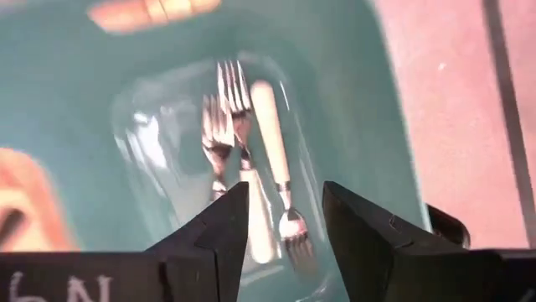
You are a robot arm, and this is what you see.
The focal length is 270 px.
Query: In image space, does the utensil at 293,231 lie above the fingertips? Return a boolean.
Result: False.
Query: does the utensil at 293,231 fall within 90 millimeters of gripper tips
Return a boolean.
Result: false
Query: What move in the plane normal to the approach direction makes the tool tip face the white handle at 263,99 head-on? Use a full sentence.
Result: Getting the TCP in line with the white handle at 263,99 takes 13 millimeters to the left and 14 millimeters up.
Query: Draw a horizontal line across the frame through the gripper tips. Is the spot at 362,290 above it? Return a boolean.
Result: False.
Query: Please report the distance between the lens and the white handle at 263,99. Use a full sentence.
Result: Looking through the camera, the white handle at 263,99 is about 228 millimeters away.
